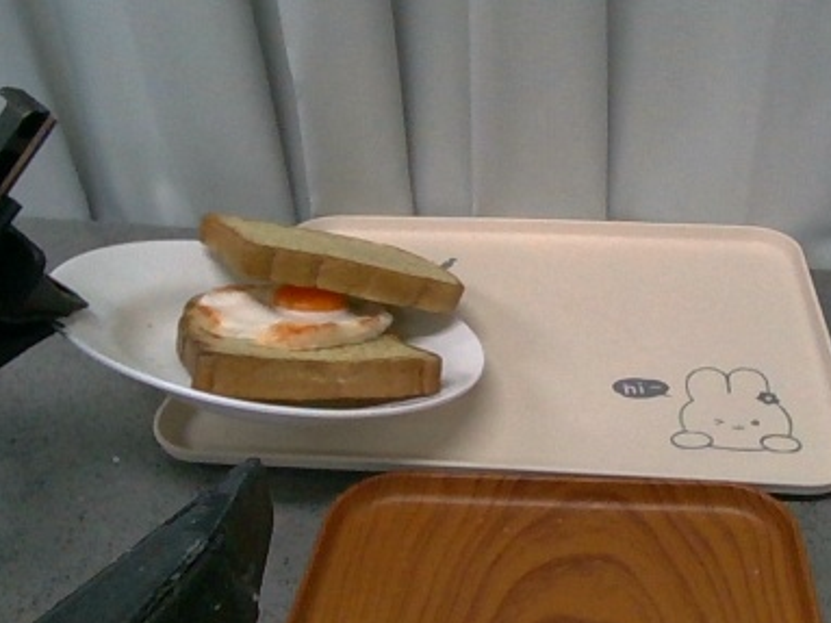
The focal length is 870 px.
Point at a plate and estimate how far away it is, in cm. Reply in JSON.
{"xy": [135, 285], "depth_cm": 46.5}
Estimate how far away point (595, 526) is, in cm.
41.4
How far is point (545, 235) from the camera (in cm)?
64.9
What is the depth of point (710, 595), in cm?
37.8
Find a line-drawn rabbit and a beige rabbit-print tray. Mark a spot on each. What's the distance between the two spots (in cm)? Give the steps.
Line-drawn rabbit: at (734, 411), depth ≈ 48.5 cm
Beige rabbit-print tray: at (651, 350), depth ≈ 53.4 cm
Offset in the image plane ≈ 5.0 cm
Depth offset = 53.4 - 48.5 = 4.9 cm
Distance = √(offset in the image plane² + depth offset²) = √(5.0² + 4.9²) = 7.0 cm
